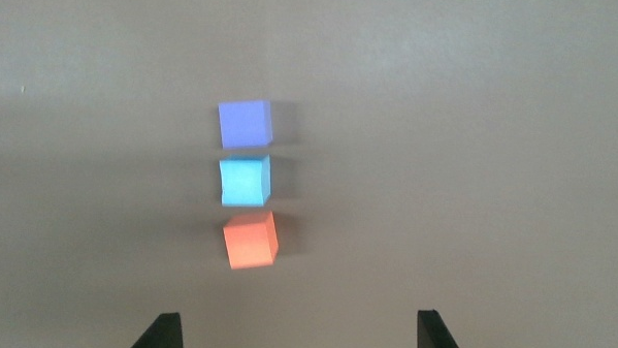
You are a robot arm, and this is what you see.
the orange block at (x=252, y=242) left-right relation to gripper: left
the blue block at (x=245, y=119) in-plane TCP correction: left 92 mm and up 86 mm
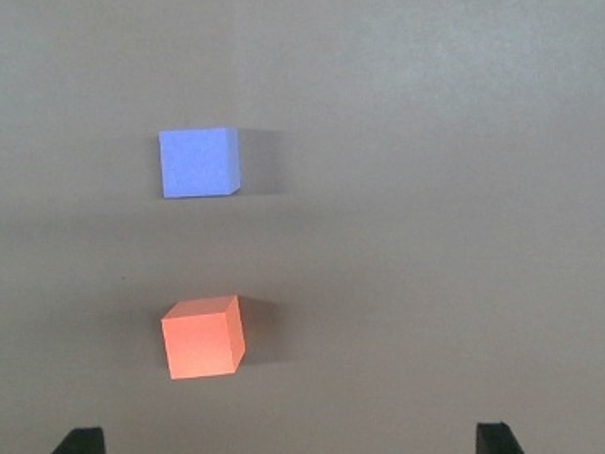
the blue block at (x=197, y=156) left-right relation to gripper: left
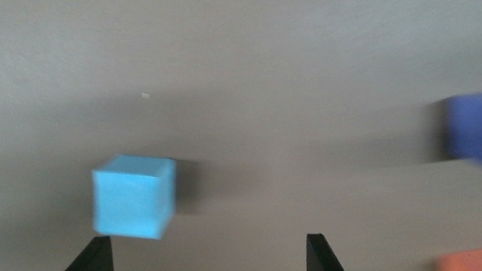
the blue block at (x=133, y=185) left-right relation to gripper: left
